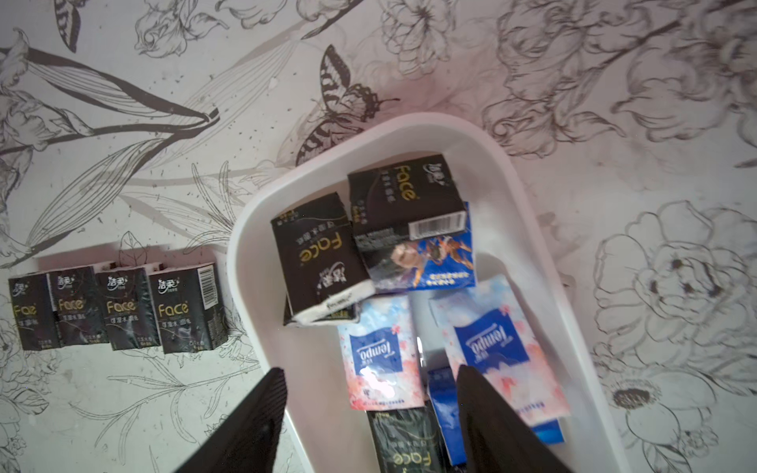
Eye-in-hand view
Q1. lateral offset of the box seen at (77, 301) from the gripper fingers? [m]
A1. 0.244 to the left

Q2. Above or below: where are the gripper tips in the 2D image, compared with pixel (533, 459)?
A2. above

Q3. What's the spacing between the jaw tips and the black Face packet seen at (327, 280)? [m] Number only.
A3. 0.061

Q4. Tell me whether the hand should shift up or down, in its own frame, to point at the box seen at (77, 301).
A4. down

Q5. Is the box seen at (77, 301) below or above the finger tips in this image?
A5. above

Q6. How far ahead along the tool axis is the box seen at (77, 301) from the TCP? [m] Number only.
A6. 0.107

